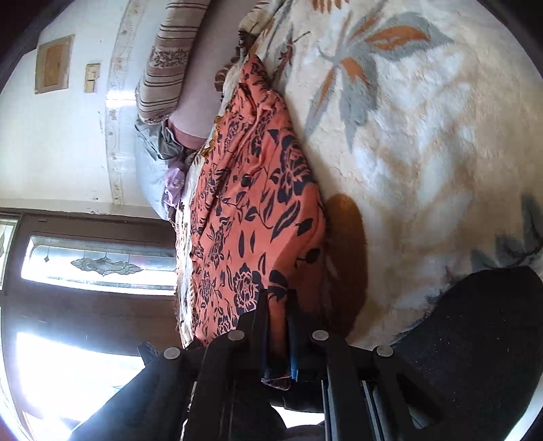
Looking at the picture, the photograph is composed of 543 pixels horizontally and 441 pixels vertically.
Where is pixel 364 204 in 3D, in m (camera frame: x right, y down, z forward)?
(0.050, -0.019, 0.107)

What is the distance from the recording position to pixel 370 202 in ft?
0.34

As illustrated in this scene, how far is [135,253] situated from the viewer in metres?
1.22

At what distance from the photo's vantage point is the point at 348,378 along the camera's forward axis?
0.171 ft

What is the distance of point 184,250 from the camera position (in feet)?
2.69

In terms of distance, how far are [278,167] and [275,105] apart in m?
0.10

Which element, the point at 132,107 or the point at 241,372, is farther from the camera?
the point at 132,107

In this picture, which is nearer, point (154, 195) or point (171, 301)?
point (154, 195)

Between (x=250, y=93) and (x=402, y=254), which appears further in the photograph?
(x=250, y=93)

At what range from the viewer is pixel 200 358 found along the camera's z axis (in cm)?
6.8

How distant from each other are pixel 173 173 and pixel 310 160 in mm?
814

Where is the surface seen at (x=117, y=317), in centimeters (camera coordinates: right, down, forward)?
(-99.8, 49.6, 97.6)

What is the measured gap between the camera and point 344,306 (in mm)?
125

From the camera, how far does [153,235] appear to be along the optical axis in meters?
1.35

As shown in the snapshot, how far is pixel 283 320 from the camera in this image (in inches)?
3.78

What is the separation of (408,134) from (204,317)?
42.9cm

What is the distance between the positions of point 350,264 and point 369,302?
1.04 inches
